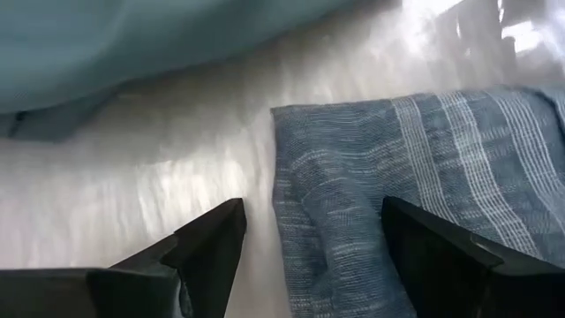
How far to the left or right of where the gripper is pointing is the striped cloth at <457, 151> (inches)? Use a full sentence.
To line the gripper up with the striped cloth at <457, 151>, it needs to move 2.1 in to the right.
